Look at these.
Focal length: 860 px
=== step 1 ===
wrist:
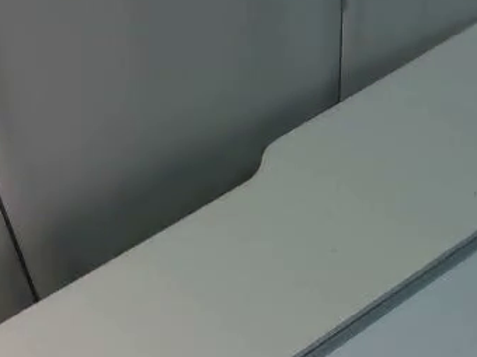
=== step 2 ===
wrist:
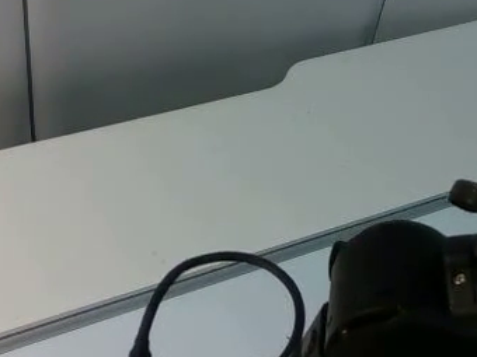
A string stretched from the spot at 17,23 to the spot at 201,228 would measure 23.9 centimeters.
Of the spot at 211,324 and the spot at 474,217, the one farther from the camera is the spot at 474,217.
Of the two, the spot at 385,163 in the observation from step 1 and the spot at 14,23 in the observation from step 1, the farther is the spot at 385,163 in the observation from step 1.
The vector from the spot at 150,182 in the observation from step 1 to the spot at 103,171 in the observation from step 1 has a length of 6.2 centimeters.
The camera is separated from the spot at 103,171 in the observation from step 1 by 82.1 centimeters.
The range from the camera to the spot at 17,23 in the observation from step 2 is 76.0 centimeters.
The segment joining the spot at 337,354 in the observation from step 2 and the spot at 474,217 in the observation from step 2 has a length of 45.8 centimeters.
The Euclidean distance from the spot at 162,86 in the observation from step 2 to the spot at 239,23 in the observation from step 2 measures 10.0 centimeters.
